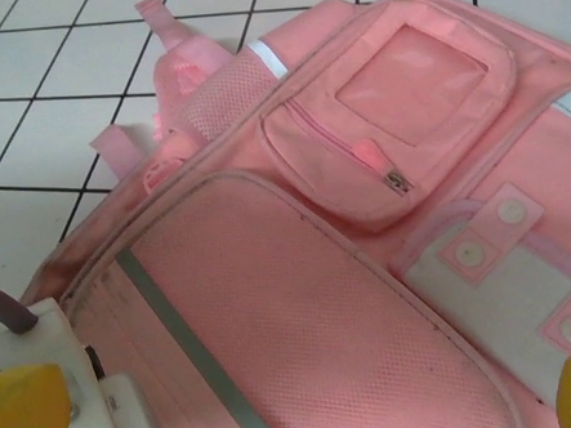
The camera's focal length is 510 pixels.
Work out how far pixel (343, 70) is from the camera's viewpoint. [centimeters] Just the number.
34.2
